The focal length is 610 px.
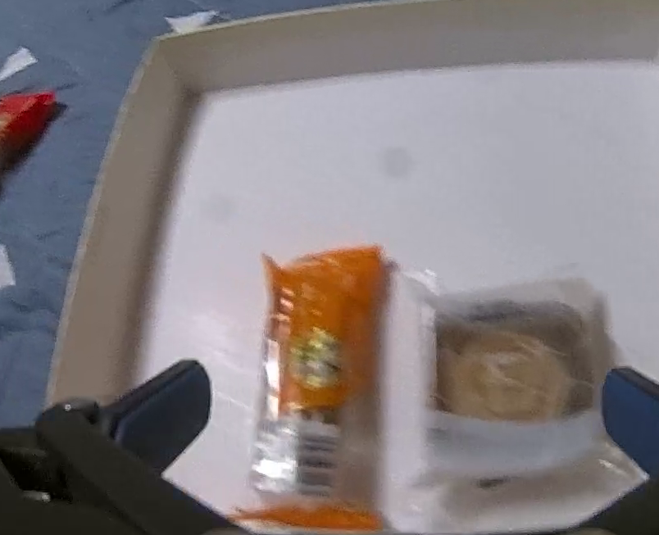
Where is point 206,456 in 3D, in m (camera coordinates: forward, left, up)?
(0.273, 0.059, -0.088)

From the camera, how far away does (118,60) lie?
432mm

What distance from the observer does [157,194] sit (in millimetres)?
349

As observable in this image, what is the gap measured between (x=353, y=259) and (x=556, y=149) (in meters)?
0.129

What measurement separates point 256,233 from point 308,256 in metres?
0.043

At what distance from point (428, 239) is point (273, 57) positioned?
0.155 m

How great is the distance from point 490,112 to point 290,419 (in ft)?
0.676

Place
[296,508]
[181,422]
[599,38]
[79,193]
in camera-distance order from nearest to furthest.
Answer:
[181,422] < [296,508] < [599,38] < [79,193]

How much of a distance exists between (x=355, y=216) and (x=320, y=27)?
0.119m

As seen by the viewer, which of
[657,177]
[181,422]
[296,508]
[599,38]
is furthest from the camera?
[599,38]

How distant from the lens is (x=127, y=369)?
0.301 m

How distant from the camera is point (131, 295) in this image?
12.51 inches

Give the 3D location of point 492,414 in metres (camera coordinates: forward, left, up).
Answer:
(0.224, -0.062, -0.058)

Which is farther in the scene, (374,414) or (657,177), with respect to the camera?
(657,177)

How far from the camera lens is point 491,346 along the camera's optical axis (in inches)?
9.29

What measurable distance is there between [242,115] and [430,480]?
249mm

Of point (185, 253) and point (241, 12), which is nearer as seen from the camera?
point (185, 253)

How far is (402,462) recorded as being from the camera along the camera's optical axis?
25.1cm

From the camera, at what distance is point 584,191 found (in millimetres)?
296

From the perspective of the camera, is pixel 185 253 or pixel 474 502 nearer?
pixel 474 502

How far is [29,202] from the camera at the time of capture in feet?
1.256

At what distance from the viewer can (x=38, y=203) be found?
379mm

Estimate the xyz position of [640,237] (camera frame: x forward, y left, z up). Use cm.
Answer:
(27.7, -15.5, 1.4)
